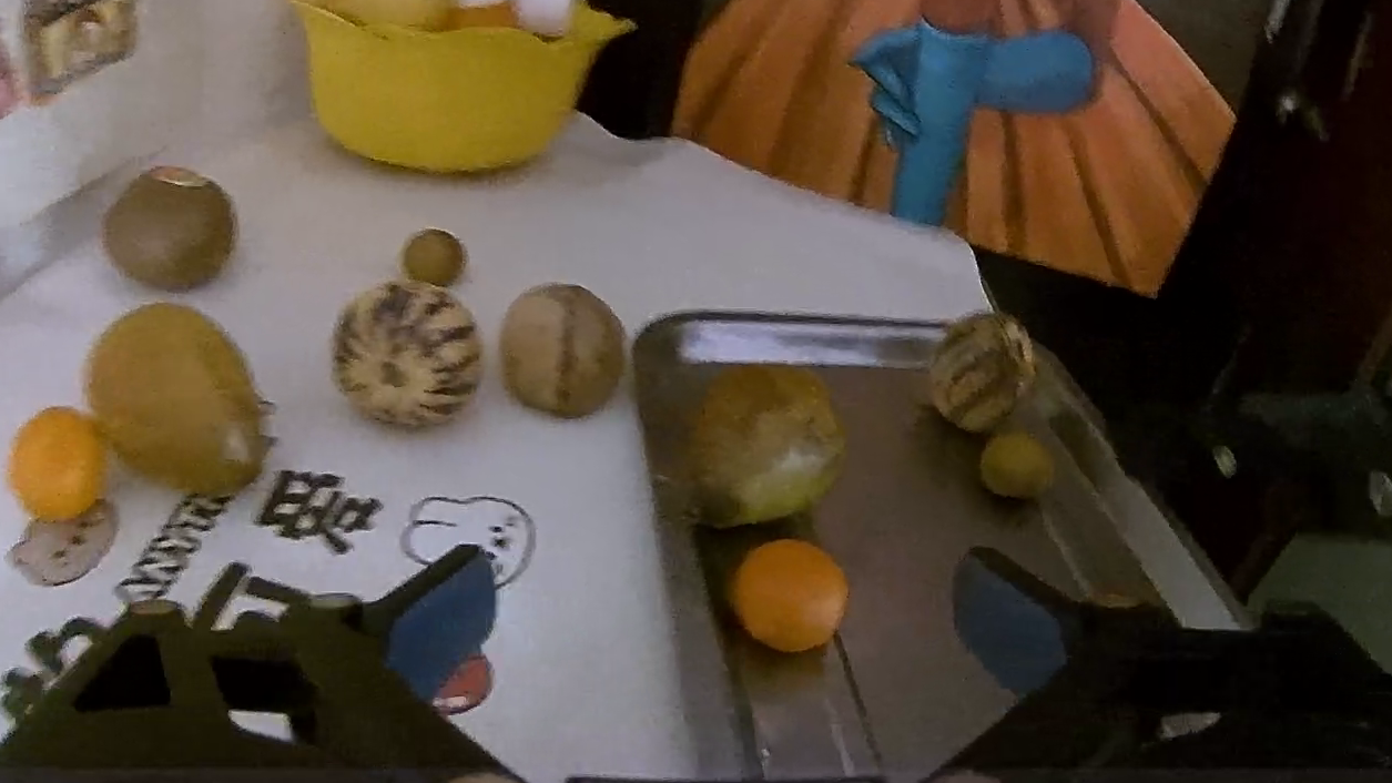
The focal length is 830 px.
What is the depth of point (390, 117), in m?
0.421
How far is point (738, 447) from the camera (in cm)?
25.0
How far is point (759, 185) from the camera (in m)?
0.585
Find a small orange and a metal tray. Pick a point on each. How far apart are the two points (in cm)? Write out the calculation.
Small orange: at (786, 592), depth ≈ 22.6 cm
Metal tray: at (892, 697), depth ≈ 22.5 cm
Offset across the image ≈ 4.6 cm
Depth offset = 22.6 − 22.5 = 0.1 cm
Total distance = √(offset across the image² + depth offset²) = √(4.6² + 0.1²) = 4.6 cm
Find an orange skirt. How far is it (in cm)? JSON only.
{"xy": [1095, 191], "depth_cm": 83.4}
